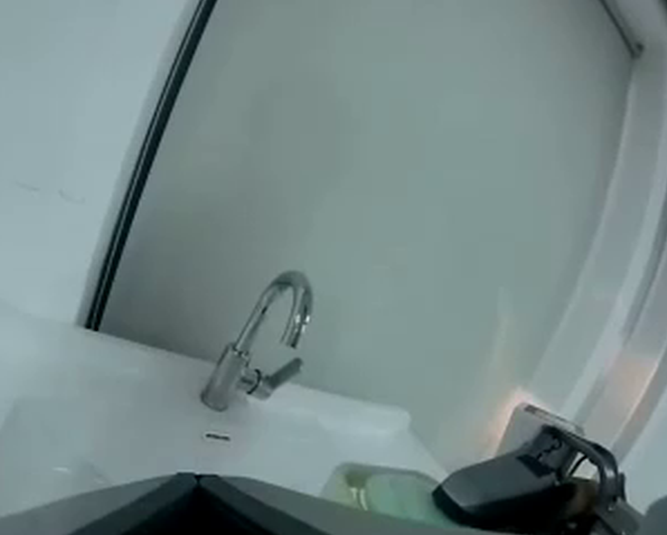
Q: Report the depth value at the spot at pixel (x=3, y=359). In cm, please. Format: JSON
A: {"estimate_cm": 30.3}
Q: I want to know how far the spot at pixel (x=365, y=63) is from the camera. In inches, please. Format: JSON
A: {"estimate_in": 28.3}
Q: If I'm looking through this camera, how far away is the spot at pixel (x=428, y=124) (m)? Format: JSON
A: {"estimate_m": 0.830}
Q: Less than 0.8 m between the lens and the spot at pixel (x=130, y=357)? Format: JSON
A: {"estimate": true}
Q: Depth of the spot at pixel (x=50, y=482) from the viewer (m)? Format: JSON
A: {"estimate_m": 0.274}
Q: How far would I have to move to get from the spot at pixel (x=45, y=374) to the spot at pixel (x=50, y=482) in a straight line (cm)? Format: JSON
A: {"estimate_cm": 15.7}
